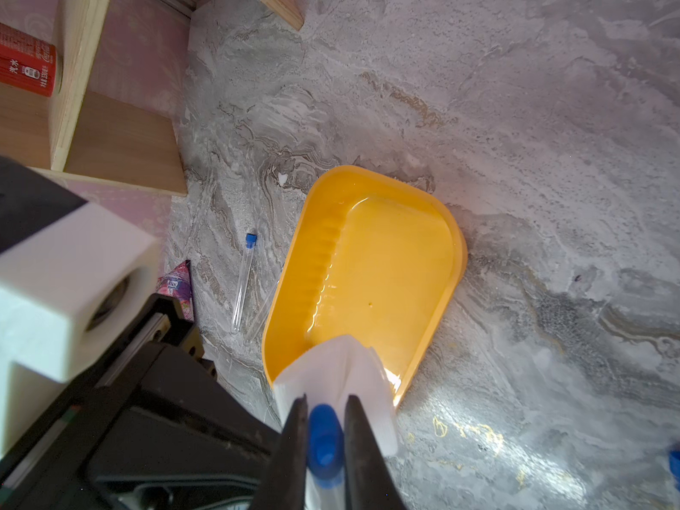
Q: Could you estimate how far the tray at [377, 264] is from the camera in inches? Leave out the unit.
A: 12.4
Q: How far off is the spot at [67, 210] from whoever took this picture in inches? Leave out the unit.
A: 2.7
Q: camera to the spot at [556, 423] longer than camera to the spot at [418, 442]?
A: No.
